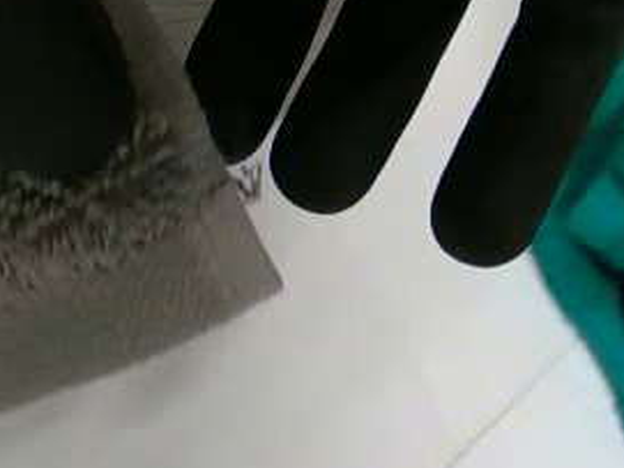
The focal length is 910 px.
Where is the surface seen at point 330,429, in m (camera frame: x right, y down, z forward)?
(0.005, 0.057, 0.267)

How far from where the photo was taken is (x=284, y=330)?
264mm

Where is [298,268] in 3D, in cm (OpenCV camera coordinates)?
(-0.5, 1.0, 27.1)

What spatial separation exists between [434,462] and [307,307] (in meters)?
0.07

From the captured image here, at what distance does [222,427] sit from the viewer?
0.801ft

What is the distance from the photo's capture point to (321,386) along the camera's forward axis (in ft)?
0.88

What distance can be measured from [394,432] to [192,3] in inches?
5.60

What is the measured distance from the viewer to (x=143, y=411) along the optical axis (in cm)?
23.0

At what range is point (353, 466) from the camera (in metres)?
0.27

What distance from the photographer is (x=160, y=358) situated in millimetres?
237

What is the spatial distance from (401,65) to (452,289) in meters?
0.18

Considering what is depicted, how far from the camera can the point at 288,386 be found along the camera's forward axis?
26.1cm

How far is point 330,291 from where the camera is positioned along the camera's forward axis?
27.7 cm

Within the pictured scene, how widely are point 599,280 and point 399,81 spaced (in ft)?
0.72

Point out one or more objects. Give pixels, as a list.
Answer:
- towel (12, 268)
